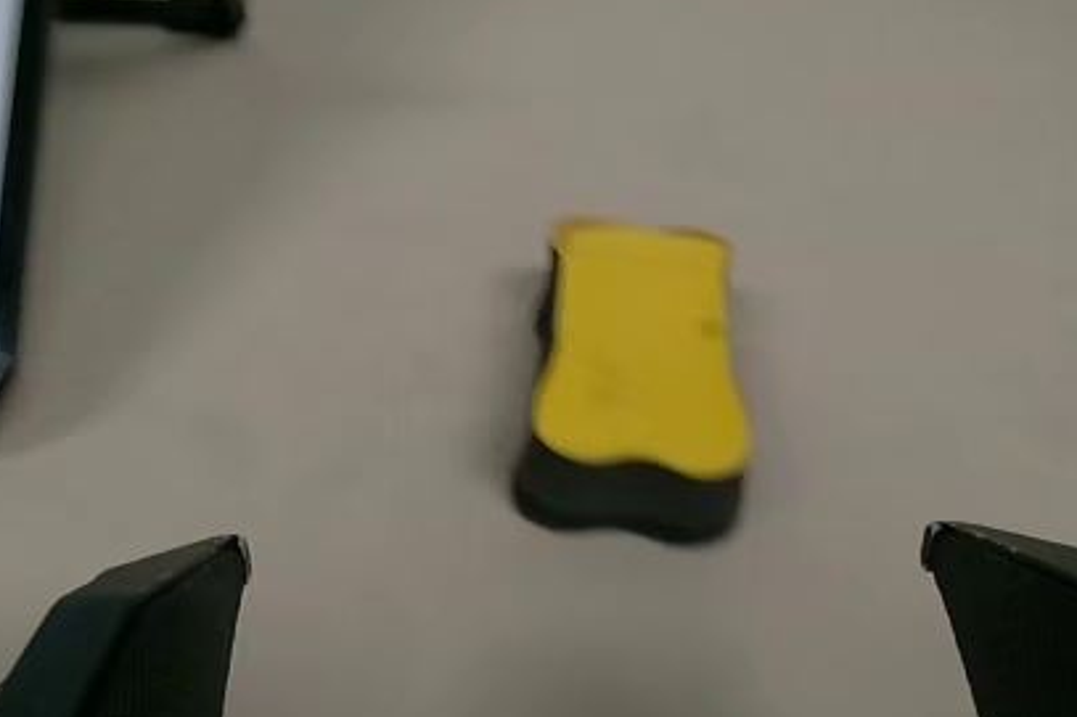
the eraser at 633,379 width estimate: 1.4 inches
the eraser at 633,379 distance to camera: 7.1 inches
